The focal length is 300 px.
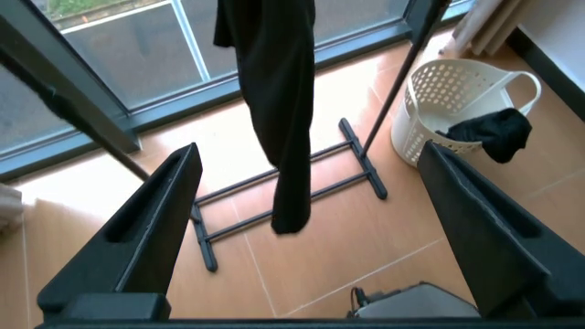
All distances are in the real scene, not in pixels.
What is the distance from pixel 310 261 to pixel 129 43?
1.029m

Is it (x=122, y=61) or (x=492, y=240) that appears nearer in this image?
(x=492, y=240)

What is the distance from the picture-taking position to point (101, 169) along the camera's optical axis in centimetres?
126.2

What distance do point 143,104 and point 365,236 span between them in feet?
3.623

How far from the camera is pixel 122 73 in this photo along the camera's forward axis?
1.134 meters

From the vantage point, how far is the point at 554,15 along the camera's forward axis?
4.429 ft

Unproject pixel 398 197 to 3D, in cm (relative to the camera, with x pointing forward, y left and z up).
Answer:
(127.0, -45.5, -14.2)

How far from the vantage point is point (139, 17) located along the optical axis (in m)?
0.971

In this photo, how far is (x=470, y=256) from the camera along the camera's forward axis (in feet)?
0.536

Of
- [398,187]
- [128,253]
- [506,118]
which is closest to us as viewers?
[128,253]

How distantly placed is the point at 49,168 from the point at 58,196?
0.497ft

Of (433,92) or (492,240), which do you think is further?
(433,92)

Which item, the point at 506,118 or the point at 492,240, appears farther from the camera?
the point at 506,118

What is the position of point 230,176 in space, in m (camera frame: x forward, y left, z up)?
(1.258, 0.253, -0.051)

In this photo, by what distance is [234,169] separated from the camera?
1.268 metres

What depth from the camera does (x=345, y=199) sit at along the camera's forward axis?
125.4 centimetres

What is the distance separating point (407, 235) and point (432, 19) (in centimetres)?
84.1

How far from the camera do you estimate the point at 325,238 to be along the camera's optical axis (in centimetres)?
118.8

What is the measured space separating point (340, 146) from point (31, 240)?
1.307 metres

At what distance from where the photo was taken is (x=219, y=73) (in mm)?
1340

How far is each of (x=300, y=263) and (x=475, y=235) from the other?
41.03 inches

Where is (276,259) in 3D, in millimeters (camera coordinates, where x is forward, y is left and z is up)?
(1146, 56, -363)

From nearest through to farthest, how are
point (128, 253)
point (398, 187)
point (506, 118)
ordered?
point (128, 253) → point (506, 118) → point (398, 187)
